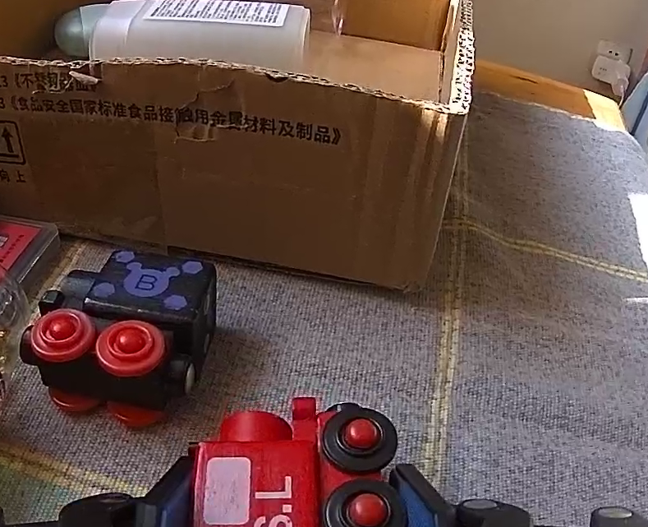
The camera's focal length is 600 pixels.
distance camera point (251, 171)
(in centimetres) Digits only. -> 20.0
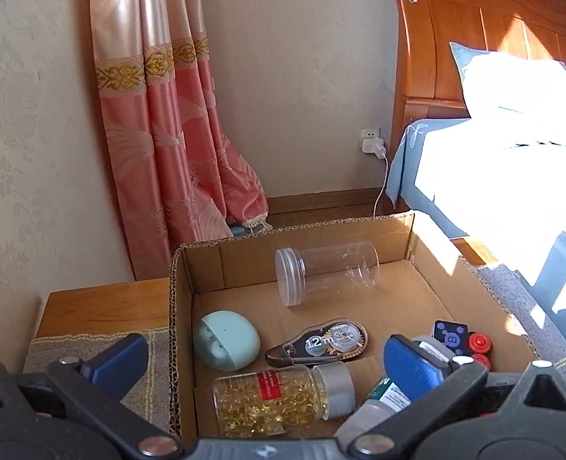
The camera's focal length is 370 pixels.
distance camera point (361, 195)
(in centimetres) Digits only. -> 158.5
